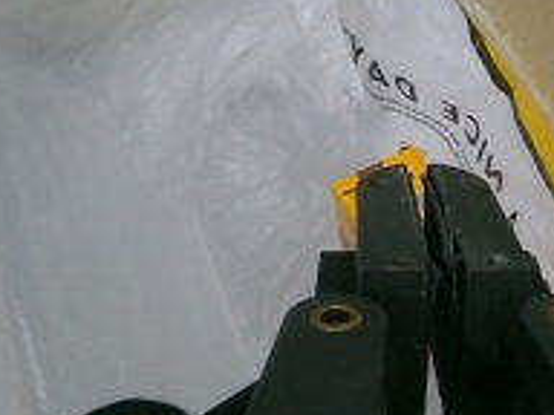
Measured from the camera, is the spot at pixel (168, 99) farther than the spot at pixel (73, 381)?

yes

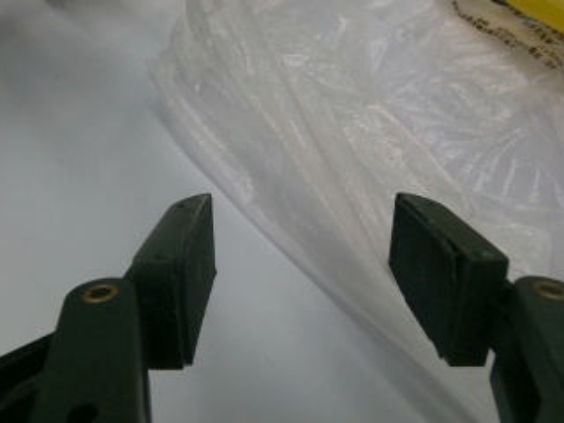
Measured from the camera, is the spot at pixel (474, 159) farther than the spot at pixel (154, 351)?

yes

